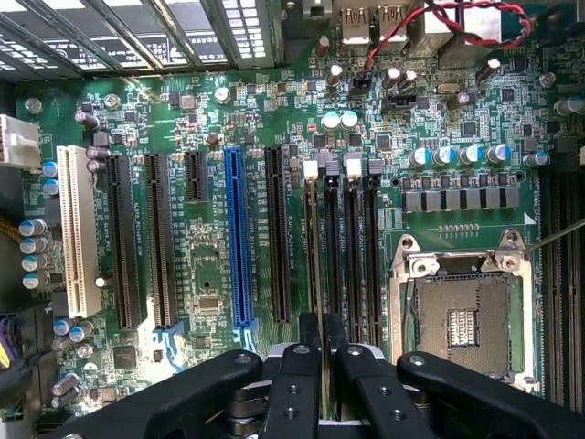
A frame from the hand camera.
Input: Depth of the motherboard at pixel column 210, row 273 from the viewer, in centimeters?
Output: I'd estimate 19.4 centimeters.
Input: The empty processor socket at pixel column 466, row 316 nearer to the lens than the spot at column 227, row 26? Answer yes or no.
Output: no
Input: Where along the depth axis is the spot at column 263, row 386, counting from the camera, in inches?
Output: The spot at column 263, row 386 sits about 3.9 inches away.
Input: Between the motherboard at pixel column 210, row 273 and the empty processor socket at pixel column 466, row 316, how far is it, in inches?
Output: Somewhere around 5.5 inches.
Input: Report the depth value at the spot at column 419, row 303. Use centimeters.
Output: Estimated at 19.2 centimeters.
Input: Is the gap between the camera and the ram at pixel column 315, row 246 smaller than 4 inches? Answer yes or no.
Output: no
